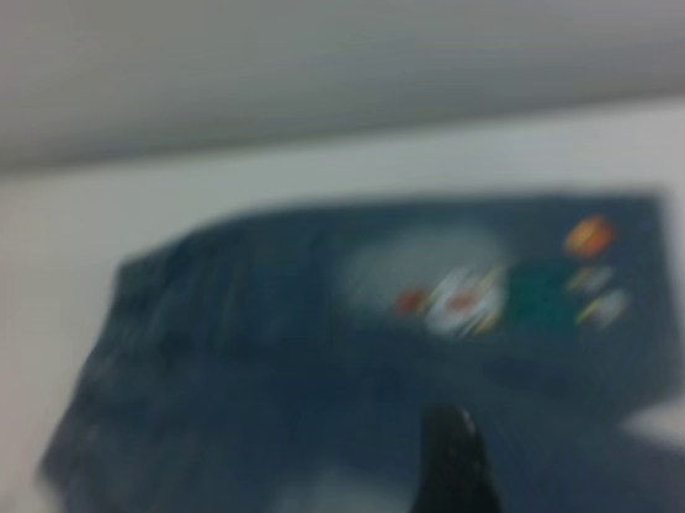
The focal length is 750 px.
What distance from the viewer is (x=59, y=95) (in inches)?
36.12

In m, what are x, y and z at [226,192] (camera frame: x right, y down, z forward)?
(-0.130, -0.071, 0.832)

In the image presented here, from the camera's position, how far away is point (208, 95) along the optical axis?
2.864 feet

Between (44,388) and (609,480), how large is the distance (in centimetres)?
49.8

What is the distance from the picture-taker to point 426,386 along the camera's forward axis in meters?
0.562

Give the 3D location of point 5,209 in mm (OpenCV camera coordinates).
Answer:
(-435, -61, 967)

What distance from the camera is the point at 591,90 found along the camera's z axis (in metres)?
0.757

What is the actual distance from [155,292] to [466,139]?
34.5cm

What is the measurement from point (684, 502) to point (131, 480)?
1.295ft

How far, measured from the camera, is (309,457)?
21.62 inches

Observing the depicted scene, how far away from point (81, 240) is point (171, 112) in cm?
18.8

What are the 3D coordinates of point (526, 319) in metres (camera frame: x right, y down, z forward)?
(0.142, 0.048, 0.581)

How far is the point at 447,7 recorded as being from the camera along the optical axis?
2.366 ft

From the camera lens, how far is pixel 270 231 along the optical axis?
75.2cm

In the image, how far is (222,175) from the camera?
85.6 centimetres

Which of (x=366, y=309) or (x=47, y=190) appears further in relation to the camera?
(x=47, y=190)

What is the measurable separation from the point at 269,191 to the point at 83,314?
0.230 metres

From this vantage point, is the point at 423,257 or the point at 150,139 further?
the point at 150,139

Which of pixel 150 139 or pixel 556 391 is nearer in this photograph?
pixel 556 391

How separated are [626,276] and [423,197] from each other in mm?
204

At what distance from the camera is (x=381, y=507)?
19.88 inches
